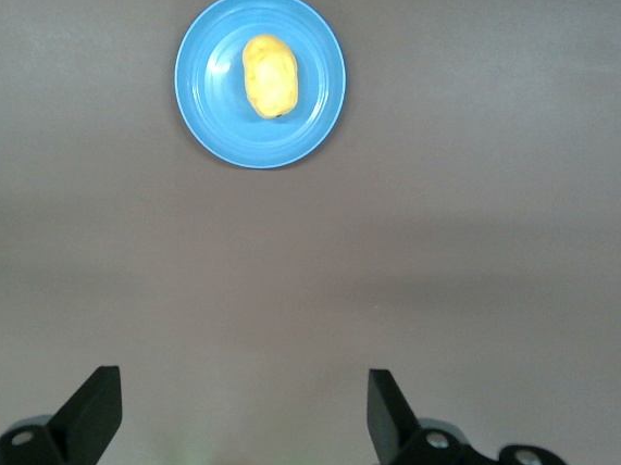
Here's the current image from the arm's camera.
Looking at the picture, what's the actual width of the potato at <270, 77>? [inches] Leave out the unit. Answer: 2.3
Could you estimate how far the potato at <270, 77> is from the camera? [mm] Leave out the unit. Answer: 461
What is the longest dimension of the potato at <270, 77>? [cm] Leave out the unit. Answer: 9.0
